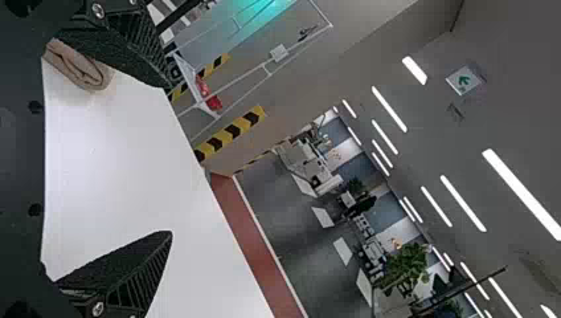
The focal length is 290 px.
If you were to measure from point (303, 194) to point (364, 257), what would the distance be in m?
3.582

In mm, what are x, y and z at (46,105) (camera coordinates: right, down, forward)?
(-303, -67, 362)

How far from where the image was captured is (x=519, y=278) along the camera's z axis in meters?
5.198

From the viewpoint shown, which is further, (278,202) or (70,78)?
(278,202)

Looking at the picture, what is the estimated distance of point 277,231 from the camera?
144.87 inches

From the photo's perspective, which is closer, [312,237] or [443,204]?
[312,237]

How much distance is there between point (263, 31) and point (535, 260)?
4953 mm

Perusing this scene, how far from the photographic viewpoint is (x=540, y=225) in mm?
3507

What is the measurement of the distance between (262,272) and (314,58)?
192.8 cm

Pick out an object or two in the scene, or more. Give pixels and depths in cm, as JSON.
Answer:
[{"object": "towel", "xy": [82, 70], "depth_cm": 41.9}]

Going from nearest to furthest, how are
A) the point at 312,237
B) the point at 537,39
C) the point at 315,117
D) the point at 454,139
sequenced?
the point at 537,39 < the point at 315,117 < the point at 454,139 < the point at 312,237

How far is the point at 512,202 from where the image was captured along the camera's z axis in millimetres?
3759

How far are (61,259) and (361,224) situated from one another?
11985mm

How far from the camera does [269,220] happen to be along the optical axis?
3.631m

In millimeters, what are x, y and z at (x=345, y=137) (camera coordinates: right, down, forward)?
(2286, -771, 10750)

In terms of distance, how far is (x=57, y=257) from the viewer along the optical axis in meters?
0.268

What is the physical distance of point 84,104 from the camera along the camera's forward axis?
42.5 centimetres

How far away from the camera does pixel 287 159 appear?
7.217m
